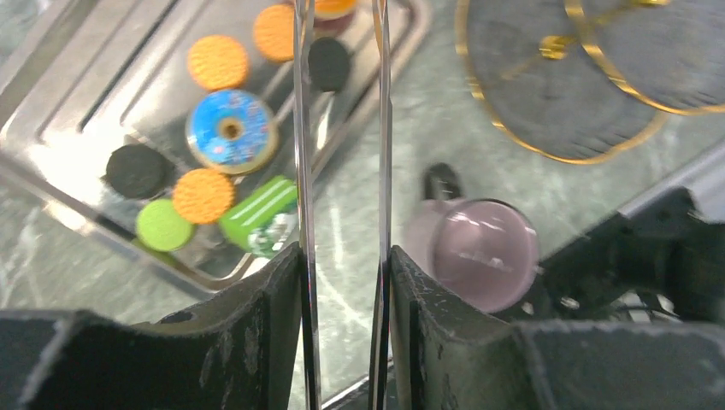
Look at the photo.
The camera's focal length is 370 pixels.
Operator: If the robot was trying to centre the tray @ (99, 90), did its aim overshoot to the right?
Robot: yes
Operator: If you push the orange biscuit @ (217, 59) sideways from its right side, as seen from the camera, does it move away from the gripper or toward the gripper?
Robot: away from the gripper
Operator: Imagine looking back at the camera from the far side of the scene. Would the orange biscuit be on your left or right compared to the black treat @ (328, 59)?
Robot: right
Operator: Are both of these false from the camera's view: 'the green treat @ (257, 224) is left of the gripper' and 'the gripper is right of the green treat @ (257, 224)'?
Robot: no
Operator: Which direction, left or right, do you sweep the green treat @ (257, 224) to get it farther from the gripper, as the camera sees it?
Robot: left
